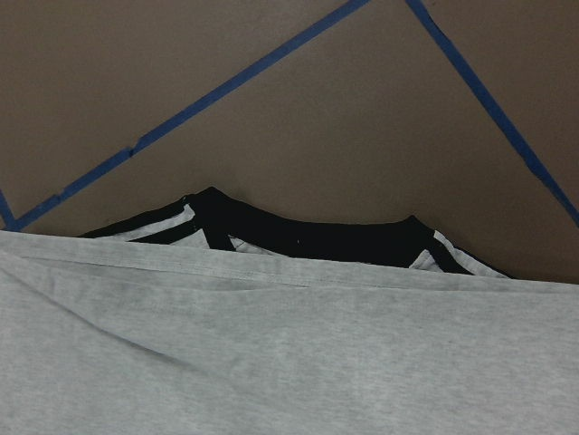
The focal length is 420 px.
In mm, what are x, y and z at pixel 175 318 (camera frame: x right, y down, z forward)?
(-92, 81, 332)

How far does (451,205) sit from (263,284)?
156 mm

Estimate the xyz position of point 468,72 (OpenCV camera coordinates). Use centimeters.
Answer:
(14.0, -11.3, 32.9)

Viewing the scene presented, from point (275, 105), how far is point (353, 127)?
0.218 ft

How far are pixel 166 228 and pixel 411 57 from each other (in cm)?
24.3

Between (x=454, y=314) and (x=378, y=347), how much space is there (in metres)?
0.060

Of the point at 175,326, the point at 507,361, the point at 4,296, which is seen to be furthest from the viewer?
the point at 4,296

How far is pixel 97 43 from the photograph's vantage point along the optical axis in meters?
0.375

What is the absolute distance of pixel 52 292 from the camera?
35.1 cm

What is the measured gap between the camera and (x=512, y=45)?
12.91 inches

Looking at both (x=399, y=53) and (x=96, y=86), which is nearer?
(x=399, y=53)

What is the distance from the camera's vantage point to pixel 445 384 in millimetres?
299

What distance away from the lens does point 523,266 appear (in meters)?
0.306

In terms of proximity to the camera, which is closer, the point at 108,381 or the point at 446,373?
the point at 446,373

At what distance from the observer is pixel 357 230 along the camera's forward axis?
1.062 feet

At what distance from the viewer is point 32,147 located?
0.372m

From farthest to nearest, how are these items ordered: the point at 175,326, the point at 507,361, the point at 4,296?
the point at 4,296 → the point at 175,326 → the point at 507,361

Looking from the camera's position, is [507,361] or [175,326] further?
[175,326]

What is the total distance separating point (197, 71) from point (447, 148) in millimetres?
215

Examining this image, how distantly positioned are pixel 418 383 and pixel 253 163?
20.8 cm

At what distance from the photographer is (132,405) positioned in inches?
12.94

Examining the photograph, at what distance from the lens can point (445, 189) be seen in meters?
0.320

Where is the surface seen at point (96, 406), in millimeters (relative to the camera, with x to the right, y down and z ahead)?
(-155, 152, 333)
